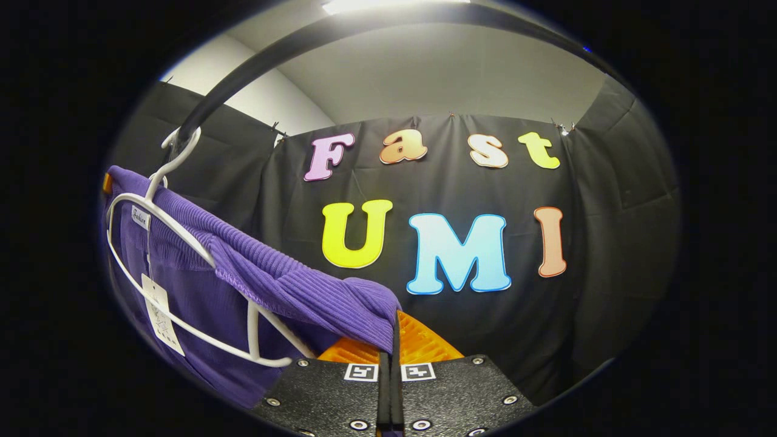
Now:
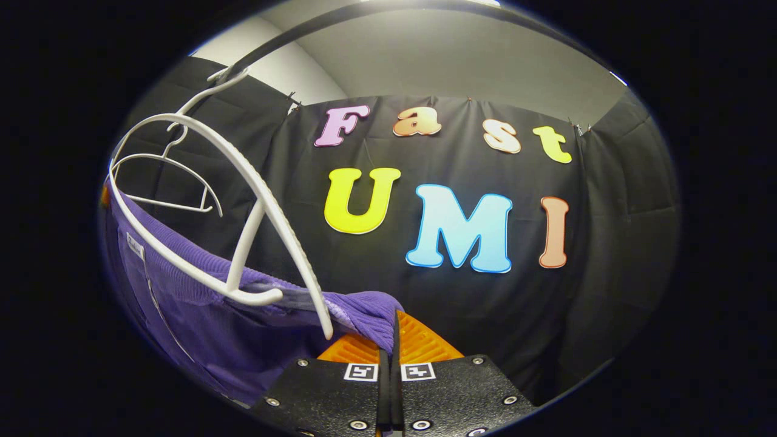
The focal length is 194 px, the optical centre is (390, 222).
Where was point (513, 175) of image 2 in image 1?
[504, 190]
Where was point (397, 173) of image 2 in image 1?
[389, 205]
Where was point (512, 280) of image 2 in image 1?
[514, 294]
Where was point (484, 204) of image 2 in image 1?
[477, 226]
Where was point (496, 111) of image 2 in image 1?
[480, 124]
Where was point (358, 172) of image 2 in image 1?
[350, 206]
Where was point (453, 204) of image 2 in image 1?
[446, 230]
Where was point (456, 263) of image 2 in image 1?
[456, 287]
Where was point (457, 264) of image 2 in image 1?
[457, 288]
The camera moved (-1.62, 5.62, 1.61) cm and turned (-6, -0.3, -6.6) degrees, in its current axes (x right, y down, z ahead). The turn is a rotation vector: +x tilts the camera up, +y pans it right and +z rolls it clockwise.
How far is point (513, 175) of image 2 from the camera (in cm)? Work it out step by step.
In image 1: (504, 190)
Lens distortion: too large to triangulate
Depth ~ 65.2 cm
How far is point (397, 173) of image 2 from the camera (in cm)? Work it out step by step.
In image 1: (389, 205)
Lens distortion: too large to triangulate
Depth ~ 76.9 cm
